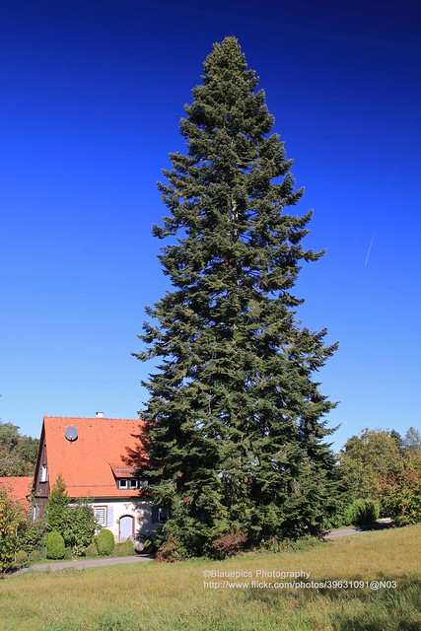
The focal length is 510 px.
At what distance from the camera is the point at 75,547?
99.9 ft

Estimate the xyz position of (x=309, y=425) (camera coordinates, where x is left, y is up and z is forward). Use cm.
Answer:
(-466, -520, 2397)

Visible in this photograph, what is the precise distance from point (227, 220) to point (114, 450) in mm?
22029

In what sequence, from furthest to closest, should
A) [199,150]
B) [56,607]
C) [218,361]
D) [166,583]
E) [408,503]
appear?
1. [408,503]
2. [199,150]
3. [218,361]
4. [166,583]
5. [56,607]

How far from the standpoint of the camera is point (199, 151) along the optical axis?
2562 cm

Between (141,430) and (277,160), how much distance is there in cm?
2373

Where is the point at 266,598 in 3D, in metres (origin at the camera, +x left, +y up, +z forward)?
(-1.13, -5.69, 10.17)

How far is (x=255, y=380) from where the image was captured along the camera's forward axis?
2202 centimetres

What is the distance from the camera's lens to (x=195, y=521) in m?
21.3

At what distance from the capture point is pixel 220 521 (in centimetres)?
2022

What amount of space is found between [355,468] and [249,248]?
3760 centimetres

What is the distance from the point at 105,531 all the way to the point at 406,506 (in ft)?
62.8

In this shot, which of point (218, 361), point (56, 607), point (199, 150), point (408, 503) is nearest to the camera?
point (56, 607)

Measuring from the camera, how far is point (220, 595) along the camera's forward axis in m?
11.4

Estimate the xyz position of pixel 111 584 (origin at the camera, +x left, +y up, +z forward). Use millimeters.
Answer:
(2977, -8113, 15312)

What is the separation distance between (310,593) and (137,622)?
3.62 meters

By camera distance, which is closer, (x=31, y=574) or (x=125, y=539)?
(x=31, y=574)

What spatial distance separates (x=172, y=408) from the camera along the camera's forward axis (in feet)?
72.5

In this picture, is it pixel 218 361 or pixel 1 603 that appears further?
pixel 218 361

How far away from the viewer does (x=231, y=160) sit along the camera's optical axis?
24.4 metres

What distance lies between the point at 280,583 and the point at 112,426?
29.6 metres

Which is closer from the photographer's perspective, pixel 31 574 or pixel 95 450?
pixel 31 574

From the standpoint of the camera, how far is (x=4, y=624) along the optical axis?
411 inches
